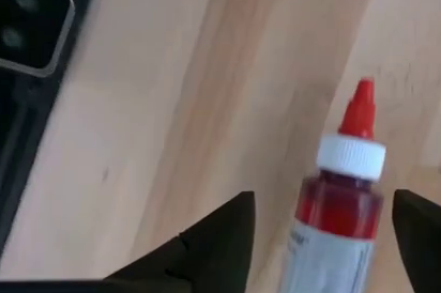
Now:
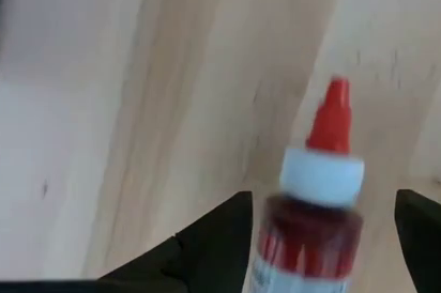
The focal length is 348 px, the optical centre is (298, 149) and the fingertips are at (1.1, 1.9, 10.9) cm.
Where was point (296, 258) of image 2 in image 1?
[331, 221]
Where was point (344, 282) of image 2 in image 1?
[369, 244]
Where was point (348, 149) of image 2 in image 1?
[372, 136]
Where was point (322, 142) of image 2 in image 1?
[352, 129]
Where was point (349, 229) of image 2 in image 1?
[374, 199]
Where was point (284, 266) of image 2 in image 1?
[321, 228]
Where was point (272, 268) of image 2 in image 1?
[311, 230]
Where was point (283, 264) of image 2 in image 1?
[320, 226]
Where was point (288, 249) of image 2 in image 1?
[324, 214]
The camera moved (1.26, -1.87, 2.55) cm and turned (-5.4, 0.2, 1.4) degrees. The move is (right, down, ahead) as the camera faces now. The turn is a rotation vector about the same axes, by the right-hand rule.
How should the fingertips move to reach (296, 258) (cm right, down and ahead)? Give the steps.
In image 1: (331, 221)
Lens distortion: small
Corrected for the turn = (331, 221) rotated by (5.4, -0.2, -1.4) degrees = (331, 187)
Shift in y = 187 − 258 = -71 px
Pixels from centre = 187 − 149 = 38 px
Depth = (focal length × move down − pixels from centre × move ahead) / shift = (348 × (-1.87) − 38 × 2.55) / (-71) = (-650.76 − 96.9) / (-71) = -747.66 / (-71) = 10.5 cm
Right of the camera = (x − centre x) × depth / focal length = (296 − 298) × 10.5 / 348 = -0.1 cm
Down from the camera = (y − centre y) × depth / focal length = (258 − 149) × 10.5 / 348 = 3.3 cm
Offset = (right, down, depth) − fingertips = (-0.1, 3.3, 10.5) − (1.1, 1.9, 10.9) = (-1.2, 1.4, -0.4) cm
If I closed now, would that point be between the fingertips? maybe
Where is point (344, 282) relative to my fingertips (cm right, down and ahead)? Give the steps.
In image 1: (369, 244)
Lens distortion: small
Corrected for the turn = (369, 244) rotated by (5.4, -0.2, -1.4) degrees = (368, 208)
Shift in y = 208 − 282 = -74 px
Pixels from centre = 208 − 149 = 59 px
Depth = (focal length × move down − pixels from centre × move ahead) / shift = (348 × (-1.87) − 59 × 2.55) / (-74) = (-650.76 − 150.45) / (-74) = -801.21 / (-74) = 10.8 cm
Right of the camera = (x − centre x) × depth / focal length = (344 − 298) × 10.8 / 348 = 1.4 cm
Down from the camera = (y − centre y) × depth / focal length = (282 − 149) × 10.8 / 348 = 4.1 cm
Offset = (right, down, depth) − fingertips = (1.4, 4.1, 10.8) − (1.1, 1.9, 10.9) = (0.3, 2.2, -0.1) cm
If I closed now, would that point be between the fingertips? no
